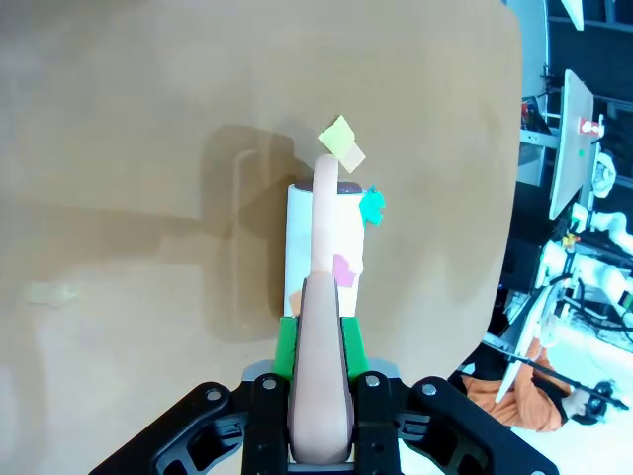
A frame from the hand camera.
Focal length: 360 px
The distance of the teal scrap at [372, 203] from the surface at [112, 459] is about 9.4 inches.
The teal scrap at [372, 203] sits 10.7 inches from the camera.
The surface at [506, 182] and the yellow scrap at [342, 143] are 14.9 inches apart.
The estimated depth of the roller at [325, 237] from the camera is 6.9 inches.
